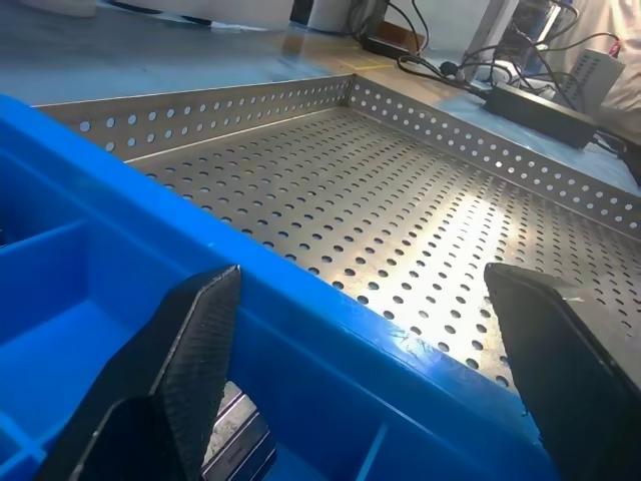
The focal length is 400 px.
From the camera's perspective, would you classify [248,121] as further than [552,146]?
No

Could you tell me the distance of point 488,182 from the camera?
0.41m

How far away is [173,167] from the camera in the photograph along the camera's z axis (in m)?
0.25

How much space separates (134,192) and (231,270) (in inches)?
1.76

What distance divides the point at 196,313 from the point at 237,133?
27.2cm

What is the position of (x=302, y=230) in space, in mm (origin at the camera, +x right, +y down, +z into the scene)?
(-10, -7, 231)

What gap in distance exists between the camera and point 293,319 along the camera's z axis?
0.10 metres

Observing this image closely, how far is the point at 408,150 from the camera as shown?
16.71 inches

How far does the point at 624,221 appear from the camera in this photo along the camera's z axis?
1.342ft

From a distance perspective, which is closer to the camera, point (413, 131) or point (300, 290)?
point (300, 290)

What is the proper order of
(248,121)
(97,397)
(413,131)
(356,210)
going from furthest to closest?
(413,131), (248,121), (356,210), (97,397)

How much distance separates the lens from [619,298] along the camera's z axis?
28.1 cm

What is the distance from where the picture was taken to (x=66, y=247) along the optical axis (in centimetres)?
12.4

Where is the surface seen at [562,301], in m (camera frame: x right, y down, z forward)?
(0.046, 0.011, 0.075)

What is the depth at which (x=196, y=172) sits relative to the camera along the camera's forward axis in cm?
25.2

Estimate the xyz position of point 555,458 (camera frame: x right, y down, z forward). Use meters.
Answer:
(0.043, 0.040, 0.071)

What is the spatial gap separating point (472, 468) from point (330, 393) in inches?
1.49

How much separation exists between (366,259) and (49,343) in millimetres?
155

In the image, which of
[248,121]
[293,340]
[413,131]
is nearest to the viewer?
[293,340]

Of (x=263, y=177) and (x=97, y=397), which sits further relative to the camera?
(x=263, y=177)

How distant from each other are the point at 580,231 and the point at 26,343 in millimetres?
429

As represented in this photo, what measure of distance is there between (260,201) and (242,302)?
145mm

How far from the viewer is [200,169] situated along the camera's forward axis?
0.840 feet
